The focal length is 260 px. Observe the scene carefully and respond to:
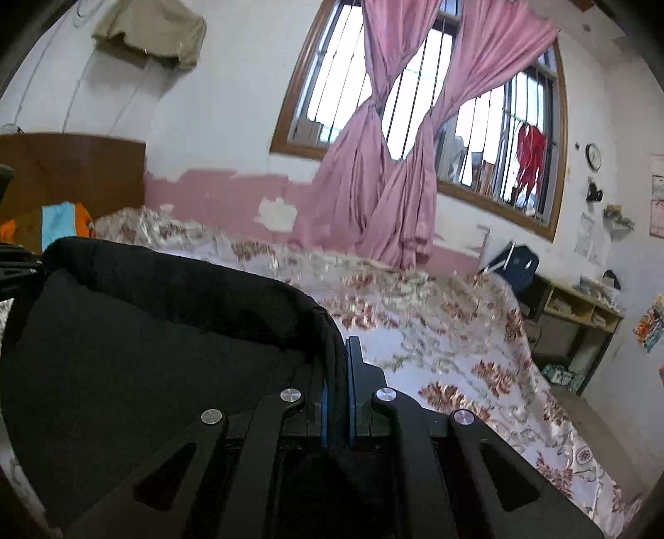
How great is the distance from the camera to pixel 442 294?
1052mm

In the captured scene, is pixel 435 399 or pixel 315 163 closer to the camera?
pixel 435 399

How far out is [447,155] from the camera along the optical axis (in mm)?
1138

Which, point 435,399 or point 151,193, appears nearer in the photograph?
point 435,399

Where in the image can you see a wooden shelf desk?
[581, 307]

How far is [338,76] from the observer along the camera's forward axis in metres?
1.065

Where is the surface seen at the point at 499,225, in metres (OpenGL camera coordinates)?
(0.925, 0.299, -1.175)

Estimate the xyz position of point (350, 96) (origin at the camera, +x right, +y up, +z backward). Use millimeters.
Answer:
(97, 970, -1101)

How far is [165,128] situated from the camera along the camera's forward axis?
111.7cm

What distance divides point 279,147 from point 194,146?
528 millimetres

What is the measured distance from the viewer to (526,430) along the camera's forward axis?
35.3 centimetres

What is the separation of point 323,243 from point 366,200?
29.5 centimetres

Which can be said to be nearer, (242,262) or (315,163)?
(242,262)

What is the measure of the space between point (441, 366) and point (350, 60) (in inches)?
59.24

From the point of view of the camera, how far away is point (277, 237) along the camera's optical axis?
4.226ft

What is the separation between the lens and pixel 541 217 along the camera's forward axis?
3.833 ft

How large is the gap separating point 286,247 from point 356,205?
15.59 inches

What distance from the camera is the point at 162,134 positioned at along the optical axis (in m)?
1.128
